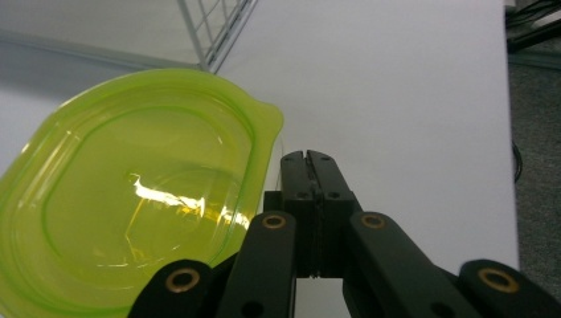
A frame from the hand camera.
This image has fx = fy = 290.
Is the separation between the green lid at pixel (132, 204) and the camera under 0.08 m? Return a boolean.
False

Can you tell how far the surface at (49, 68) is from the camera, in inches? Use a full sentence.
From the lens, the surface at (49, 68) is about 9.1 in away.

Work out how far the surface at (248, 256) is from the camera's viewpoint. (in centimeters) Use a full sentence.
From the viewpoint of this photo, the surface at (248, 256) is 6.0 cm away.

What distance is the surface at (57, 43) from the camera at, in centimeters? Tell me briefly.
The depth of the surface at (57, 43) is 22.6 cm.

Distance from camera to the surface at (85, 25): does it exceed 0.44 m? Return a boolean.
False

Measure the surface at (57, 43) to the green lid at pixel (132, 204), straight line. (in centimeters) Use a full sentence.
The surface at (57, 43) and the green lid at pixel (132, 204) are 16.4 cm apart.

